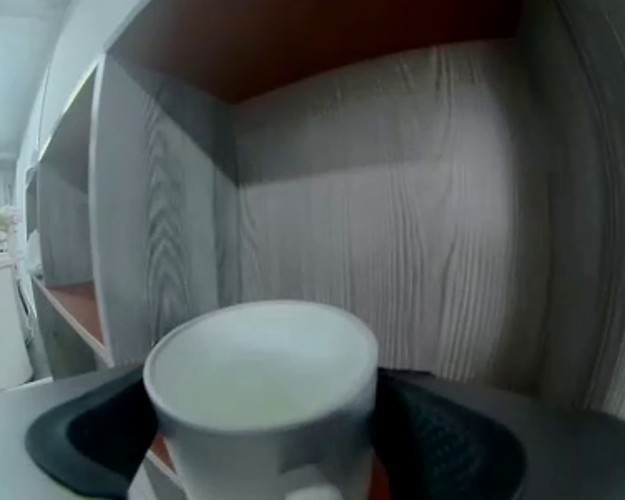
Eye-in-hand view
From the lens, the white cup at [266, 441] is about 0.05 metres away.
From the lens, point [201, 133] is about 0.19 metres away.
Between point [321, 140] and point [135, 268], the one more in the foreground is point [135, 268].
